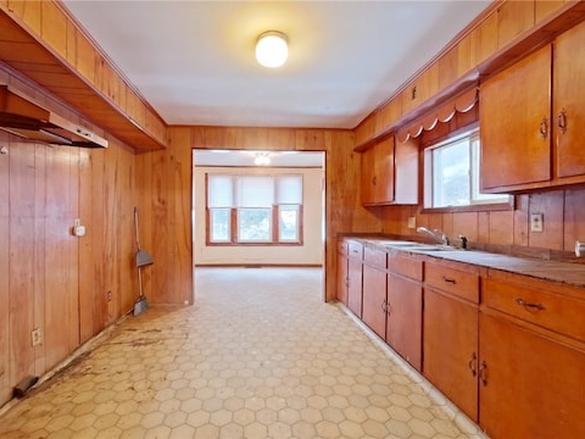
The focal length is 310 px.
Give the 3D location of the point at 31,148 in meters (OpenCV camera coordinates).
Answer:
(-1.73, -0.47, 1.85)

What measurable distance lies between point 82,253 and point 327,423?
230 centimetres

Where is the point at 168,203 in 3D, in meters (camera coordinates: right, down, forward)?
(-1.59, -0.21, 3.77)

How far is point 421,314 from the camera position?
7.55 feet

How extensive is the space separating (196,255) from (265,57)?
208 inches

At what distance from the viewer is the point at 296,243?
6.92m

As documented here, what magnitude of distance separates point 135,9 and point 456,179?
283 cm

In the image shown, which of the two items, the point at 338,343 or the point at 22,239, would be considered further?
the point at 338,343

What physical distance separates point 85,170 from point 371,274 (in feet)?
9.25

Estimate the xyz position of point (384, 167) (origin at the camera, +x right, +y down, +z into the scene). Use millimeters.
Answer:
(996, -578, 3583)

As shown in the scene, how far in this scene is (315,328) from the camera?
3173 mm

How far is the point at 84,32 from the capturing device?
1742 mm

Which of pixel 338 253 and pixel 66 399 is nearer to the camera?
pixel 66 399

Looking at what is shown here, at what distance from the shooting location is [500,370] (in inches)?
65.0

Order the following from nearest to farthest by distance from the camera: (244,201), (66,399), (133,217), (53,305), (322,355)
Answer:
1. (66,399)
2. (53,305)
3. (322,355)
4. (133,217)
5. (244,201)

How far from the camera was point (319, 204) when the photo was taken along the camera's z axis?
23.0 ft

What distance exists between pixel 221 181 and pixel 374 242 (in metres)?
4.29

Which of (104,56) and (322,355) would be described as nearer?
(104,56)

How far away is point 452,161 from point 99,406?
3.39m

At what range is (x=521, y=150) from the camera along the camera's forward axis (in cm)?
185

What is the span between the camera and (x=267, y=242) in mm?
6852

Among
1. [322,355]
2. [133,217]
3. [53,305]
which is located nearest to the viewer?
[53,305]

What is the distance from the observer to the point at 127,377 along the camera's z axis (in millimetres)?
2082
